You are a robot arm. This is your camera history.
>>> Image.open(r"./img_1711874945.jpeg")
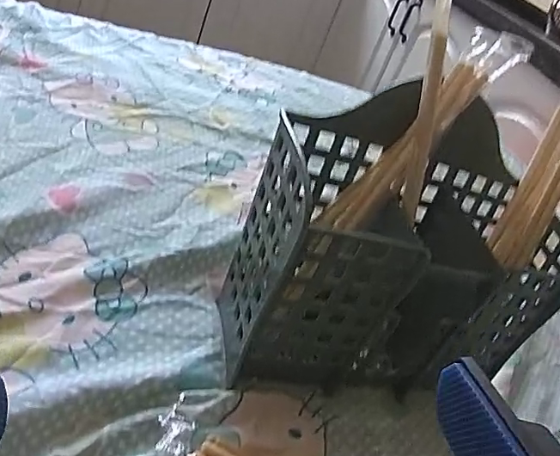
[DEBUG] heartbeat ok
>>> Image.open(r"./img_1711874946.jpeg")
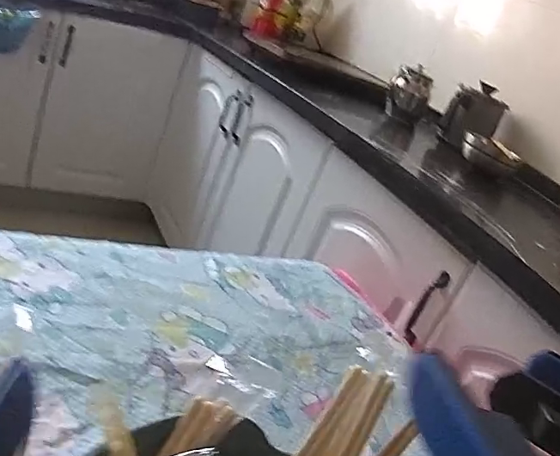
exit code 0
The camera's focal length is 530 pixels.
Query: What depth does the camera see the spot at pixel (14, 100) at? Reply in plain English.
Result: Looks like 140.3 cm.
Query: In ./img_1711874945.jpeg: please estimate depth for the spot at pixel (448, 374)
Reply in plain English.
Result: Roughly 11.1 cm.
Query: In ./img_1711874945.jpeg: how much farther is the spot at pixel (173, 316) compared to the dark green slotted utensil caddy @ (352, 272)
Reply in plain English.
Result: 5.6 cm behind.
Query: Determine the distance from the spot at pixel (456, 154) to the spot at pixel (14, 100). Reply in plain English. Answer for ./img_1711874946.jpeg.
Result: Roughly 122.4 cm.
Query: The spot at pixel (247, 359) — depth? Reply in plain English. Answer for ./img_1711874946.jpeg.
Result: Maybe 52.2 cm.
